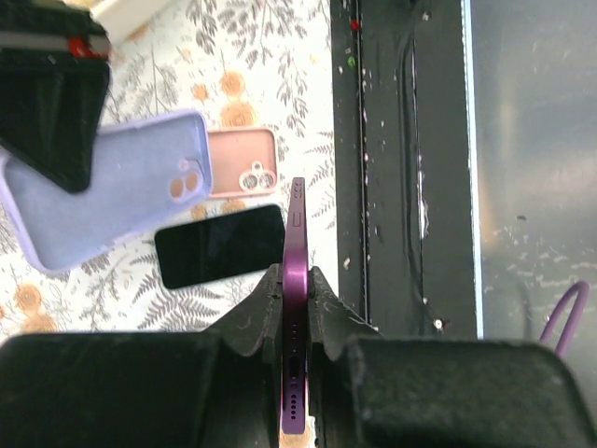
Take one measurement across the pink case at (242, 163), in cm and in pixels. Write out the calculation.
True size ≈ 8.0 cm
Edge pixels: (241, 128), (244, 198)
Apparent size = √((244 - 241)² + (198 - 128)²) = 70 px
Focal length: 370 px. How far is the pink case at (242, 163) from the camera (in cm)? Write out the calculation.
Depth = focal length · true size / apparent size = 370 · 8.0 / 70 = 42.3 cm
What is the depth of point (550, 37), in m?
0.421
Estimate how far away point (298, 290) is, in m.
0.106
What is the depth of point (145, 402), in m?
0.031
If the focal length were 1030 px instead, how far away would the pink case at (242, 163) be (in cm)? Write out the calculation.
Depth = focal length · true size / apparent size = 1030 · 8.0 / 70 = 117.7 cm
